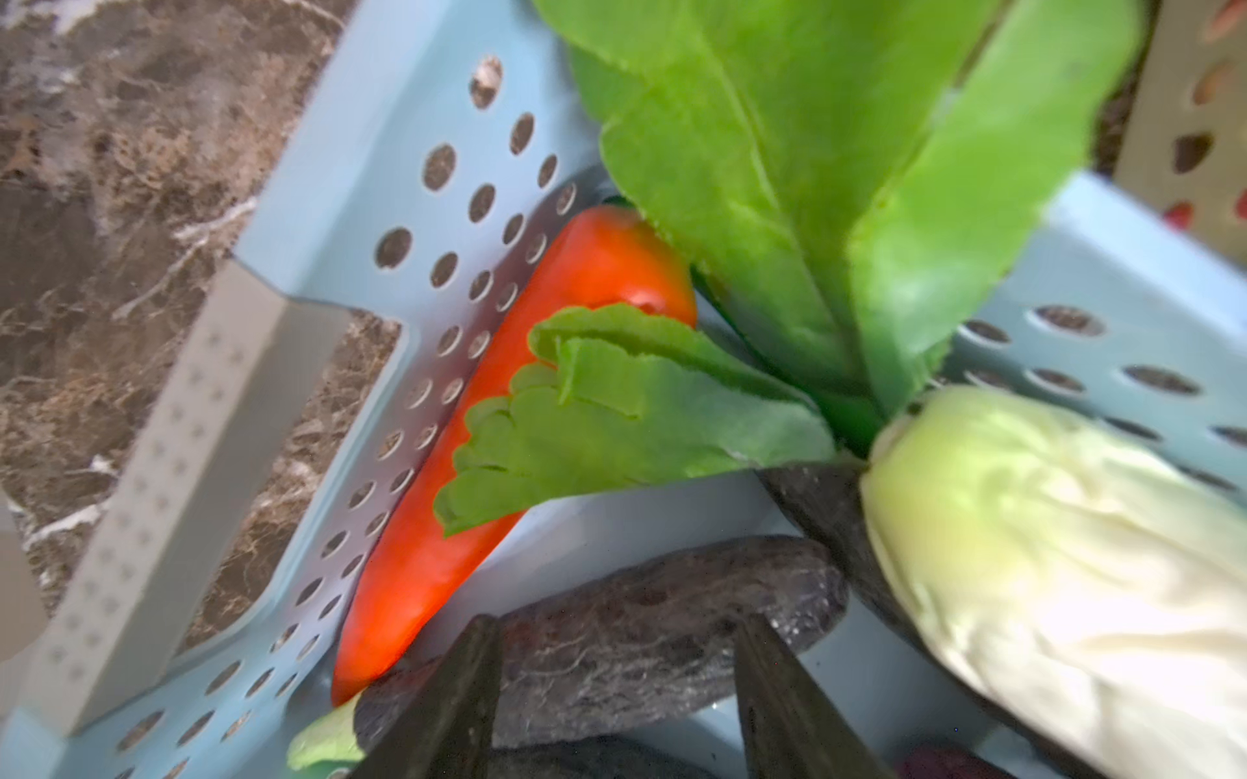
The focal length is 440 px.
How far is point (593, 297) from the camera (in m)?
0.092
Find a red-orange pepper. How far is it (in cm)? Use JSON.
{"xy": [608, 263], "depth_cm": 9.1}
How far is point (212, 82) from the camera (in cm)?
15.0
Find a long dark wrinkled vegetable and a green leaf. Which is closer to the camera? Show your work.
Long dark wrinkled vegetable: pixel (617, 653), depth ≈ 10.5 cm
Green leaf: pixel (647, 407), depth ≈ 8.4 cm
Depths: 8.4 < 10.5
Closer to the camera: green leaf
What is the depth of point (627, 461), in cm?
8.9
